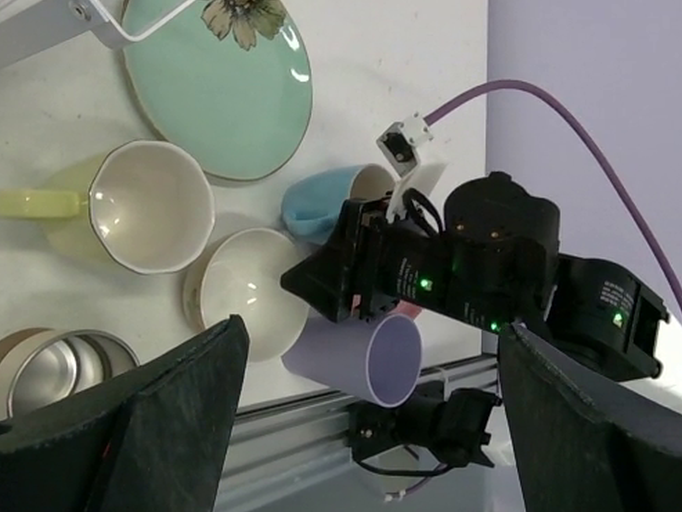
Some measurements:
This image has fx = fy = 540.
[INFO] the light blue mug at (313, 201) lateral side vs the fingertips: Left
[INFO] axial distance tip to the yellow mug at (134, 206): 20.2 centimeters
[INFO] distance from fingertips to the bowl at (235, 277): 39.4 centimeters
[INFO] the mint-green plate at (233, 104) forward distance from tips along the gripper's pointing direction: 34.9 centimeters
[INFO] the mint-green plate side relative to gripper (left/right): Left
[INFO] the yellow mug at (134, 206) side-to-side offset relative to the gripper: 18.6 centimeters to the left
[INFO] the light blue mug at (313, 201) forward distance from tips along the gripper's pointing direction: 29.6 centimeters
